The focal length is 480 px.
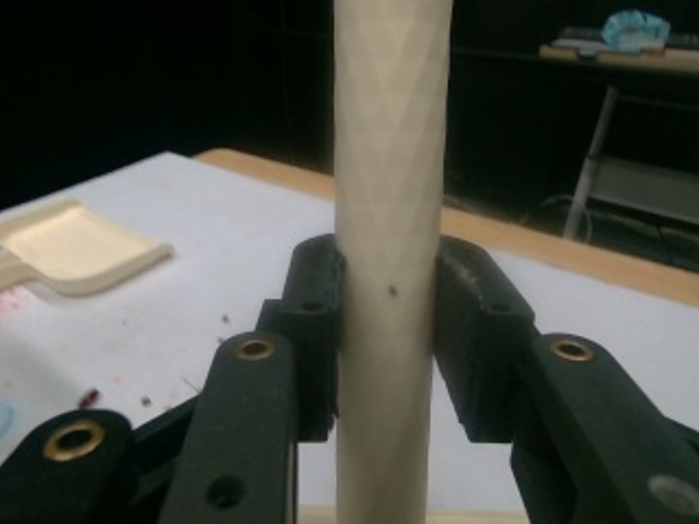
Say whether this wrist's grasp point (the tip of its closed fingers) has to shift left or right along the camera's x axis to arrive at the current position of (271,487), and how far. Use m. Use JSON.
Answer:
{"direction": "left", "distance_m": 0.016}

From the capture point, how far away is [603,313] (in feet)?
1.271

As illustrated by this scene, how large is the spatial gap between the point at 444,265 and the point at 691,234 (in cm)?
179.9

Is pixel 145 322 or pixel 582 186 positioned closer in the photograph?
pixel 145 322

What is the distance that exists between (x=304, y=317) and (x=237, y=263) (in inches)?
15.30

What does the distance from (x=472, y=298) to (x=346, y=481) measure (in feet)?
0.180

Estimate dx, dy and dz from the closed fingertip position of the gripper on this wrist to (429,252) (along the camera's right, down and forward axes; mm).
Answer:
(7, -8, -21)

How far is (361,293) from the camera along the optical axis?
0.298ft

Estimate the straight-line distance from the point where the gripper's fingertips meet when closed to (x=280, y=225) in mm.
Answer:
410

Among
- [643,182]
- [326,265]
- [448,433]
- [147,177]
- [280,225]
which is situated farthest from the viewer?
[643,182]

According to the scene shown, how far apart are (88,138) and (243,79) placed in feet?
1.766

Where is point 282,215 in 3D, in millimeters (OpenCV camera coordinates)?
(-74, -53, 532)

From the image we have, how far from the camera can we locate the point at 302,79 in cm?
146.3

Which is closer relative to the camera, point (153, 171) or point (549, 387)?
point (549, 387)

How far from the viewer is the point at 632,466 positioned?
51 mm

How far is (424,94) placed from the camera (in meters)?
0.083

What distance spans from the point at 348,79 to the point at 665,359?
361mm

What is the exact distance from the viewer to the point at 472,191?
195.0cm

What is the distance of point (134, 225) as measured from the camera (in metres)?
0.509

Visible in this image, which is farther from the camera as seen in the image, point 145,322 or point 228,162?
point 228,162

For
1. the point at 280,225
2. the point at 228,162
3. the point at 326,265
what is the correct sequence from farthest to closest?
the point at 228,162
the point at 280,225
the point at 326,265

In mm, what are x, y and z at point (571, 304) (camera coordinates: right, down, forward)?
(185, 36, 396)

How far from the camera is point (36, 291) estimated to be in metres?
0.406

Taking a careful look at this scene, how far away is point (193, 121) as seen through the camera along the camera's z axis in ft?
4.655

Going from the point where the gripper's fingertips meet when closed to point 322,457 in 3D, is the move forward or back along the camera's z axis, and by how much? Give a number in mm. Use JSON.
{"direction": "forward", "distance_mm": 161}

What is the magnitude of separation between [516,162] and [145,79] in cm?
128.7

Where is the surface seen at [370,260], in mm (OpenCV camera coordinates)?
(4, 0, 89)
